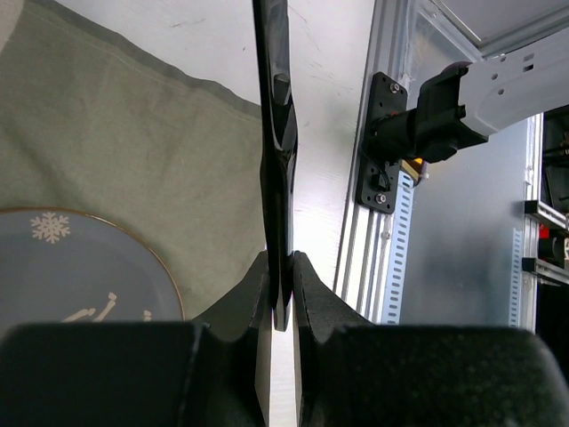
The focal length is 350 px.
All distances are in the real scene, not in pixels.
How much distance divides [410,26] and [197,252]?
0.50 metres

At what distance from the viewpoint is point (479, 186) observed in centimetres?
64.3

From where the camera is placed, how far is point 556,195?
8.315 ft

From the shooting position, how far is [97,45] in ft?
0.98

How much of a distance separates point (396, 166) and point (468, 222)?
221 millimetres

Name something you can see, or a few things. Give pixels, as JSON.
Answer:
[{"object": "thin dark utensil", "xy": [277, 133]}]

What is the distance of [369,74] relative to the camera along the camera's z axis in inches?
19.59

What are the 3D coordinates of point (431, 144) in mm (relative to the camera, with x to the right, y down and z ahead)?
(164, -84, 392)

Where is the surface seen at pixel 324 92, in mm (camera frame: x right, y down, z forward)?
(48, -162, 449)

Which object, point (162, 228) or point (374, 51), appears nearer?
point (162, 228)

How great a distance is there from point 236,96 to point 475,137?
0.842 ft

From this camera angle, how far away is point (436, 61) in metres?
0.59

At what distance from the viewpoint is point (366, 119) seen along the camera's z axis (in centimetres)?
48.6

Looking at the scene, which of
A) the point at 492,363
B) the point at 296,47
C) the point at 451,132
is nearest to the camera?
the point at 492,363

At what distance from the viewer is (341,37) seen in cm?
47.3

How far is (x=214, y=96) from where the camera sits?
0.35m

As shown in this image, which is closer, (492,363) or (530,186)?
(492,363)

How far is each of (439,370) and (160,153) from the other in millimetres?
328
